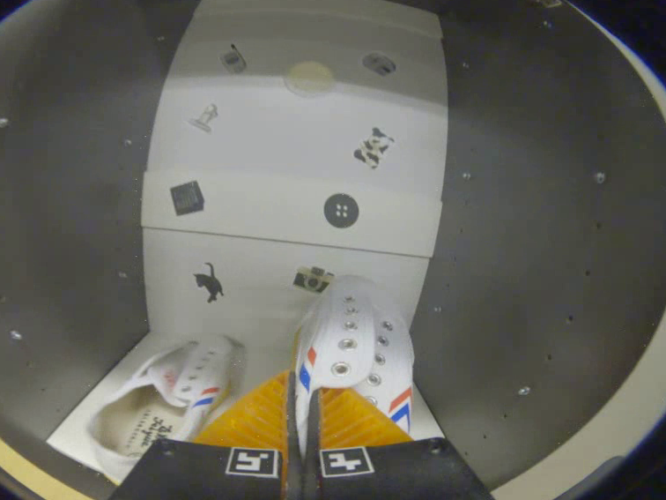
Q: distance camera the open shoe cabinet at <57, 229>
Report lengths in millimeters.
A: 143 millimeters.
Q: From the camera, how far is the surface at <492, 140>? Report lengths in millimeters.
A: 224 millimeters.
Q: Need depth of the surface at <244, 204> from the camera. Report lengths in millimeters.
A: 294 millimeters.
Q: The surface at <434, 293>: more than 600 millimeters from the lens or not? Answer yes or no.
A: No.
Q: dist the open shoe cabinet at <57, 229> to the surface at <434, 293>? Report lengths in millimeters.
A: 368 millimeters.
